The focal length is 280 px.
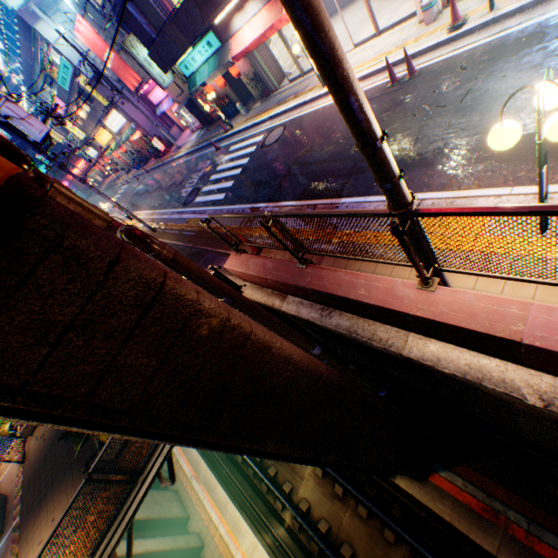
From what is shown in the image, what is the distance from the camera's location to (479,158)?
5.62m

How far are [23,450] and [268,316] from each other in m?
13.1

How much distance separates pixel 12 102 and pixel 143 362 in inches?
596

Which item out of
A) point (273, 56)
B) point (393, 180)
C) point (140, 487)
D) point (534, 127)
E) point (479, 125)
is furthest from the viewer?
point (273, 56)

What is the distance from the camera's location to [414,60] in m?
8.91

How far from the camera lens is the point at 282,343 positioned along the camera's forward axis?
3.67 m

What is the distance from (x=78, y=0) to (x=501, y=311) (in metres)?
28.4

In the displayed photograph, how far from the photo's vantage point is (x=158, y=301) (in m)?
2.44

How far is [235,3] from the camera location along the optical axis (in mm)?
12039

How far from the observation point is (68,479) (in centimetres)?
827

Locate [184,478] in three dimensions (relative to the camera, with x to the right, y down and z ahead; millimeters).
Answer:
(-4633, 9757, 13664)

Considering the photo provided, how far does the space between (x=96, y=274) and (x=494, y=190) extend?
629 centimetres

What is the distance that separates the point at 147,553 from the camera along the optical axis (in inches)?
382

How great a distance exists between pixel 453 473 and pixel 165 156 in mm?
31293

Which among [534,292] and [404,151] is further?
[404,151]

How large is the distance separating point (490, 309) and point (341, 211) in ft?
6.62

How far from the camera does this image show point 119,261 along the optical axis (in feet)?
7.23

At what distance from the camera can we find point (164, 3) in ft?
47.0

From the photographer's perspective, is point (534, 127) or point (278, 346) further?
point (534, 127)

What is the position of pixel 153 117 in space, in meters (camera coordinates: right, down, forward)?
(-11.96, -15.46, 26.67)

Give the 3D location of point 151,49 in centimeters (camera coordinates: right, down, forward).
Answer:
(-708, -1273, 1546)

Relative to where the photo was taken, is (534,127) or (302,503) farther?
(302,503)

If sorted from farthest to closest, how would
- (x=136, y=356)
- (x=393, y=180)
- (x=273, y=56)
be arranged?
(x=273, y=56) > (x=393, y=180) > (x=136, y=356)
